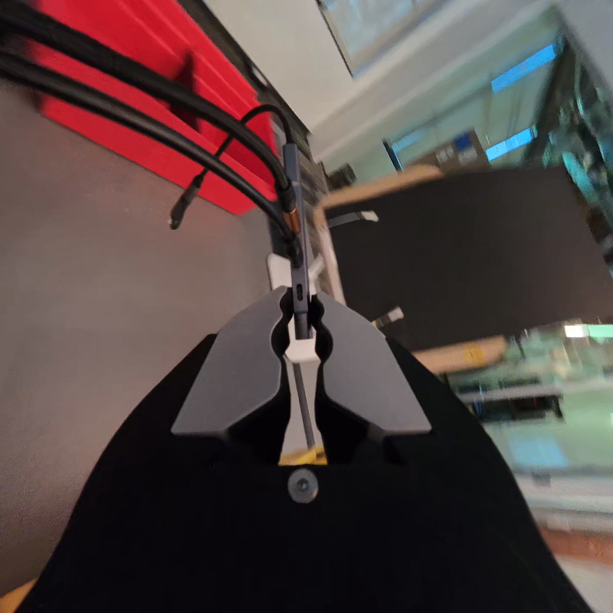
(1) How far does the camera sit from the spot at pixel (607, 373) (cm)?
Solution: About 387.9 cm
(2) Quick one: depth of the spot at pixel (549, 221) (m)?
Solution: About 0.426 m
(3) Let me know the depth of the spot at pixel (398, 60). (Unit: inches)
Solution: About 106.9 in
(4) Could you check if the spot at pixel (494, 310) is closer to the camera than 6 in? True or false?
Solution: False
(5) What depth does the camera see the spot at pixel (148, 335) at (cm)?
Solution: About 29.5 cm
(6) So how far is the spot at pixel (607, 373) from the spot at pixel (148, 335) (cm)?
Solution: About 600.3 cm
